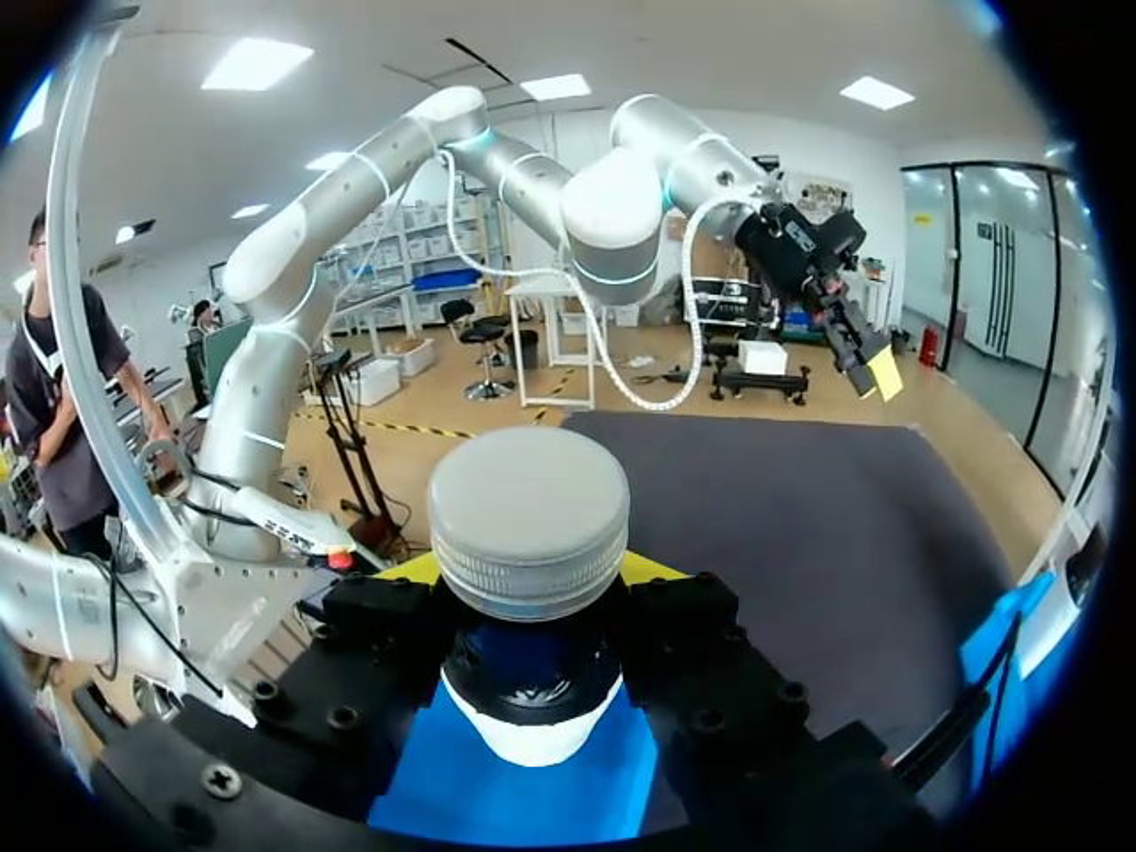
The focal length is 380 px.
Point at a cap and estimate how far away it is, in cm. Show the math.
Position in the image: (529, 501)
Edge pixels: (432, 524), (627, 524)
Size in the image = 627 - 432 = 195 px
Real size ~ 4.1 cm
Distance = focal length * real size / size in the image = 380 * 4.1 / 195 = 8.0 cm
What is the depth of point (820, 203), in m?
2.825
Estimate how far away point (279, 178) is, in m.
2.903
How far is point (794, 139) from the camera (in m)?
2.560
